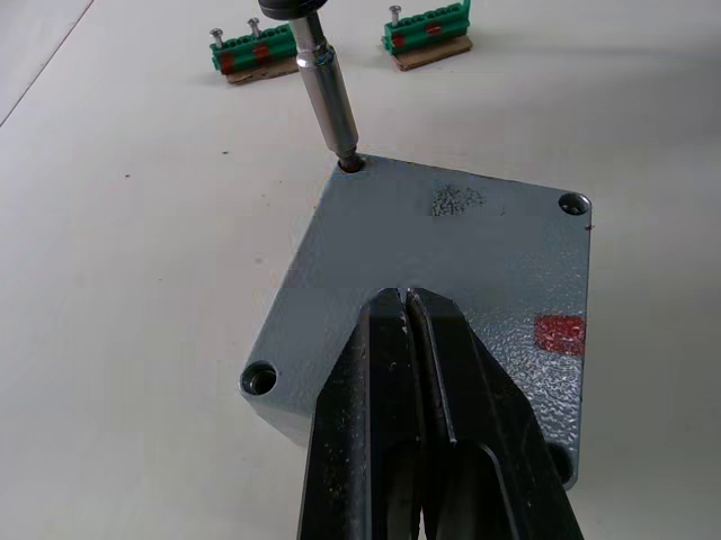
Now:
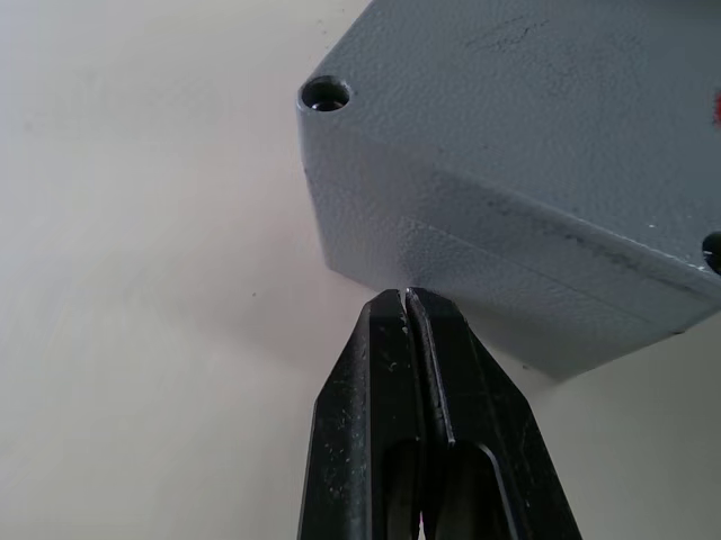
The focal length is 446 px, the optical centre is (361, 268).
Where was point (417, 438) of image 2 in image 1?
on the gripper
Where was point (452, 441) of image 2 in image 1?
on the gripper
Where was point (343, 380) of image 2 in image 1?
on the gripper
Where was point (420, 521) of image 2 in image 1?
on the gripper
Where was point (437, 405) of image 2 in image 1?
on the gripper
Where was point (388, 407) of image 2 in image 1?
on the gripper
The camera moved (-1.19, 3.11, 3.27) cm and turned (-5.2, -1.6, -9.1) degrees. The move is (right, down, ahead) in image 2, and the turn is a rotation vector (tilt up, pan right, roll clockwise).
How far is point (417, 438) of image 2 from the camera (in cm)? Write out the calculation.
In image 1: it moves with the camera, so can't triangulate
Depth by eye: about 5.7 cm
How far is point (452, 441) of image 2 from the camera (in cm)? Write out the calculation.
In image 1: it moves with the camera, so can't triangulate
Depth by eye: about 5.6 cm
